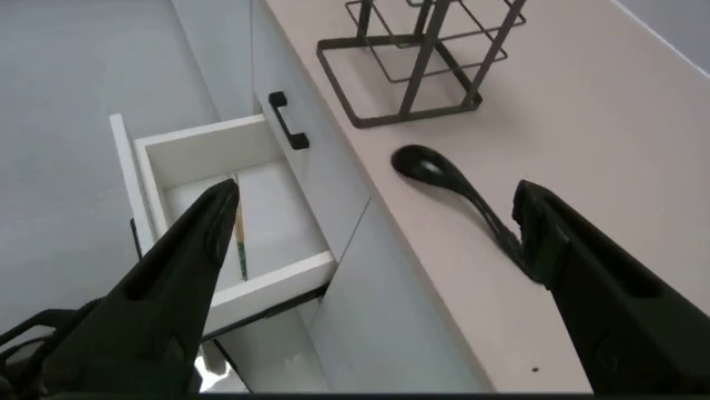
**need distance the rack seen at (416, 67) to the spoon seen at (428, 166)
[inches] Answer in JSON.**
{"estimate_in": 3.2}

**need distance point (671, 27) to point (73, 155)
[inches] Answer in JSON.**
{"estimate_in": 58.2}

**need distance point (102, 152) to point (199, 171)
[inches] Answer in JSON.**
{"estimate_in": 24.8}

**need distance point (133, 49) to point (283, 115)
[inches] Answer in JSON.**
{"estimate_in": 46.1}

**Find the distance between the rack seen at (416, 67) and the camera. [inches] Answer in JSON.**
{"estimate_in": 11.6}

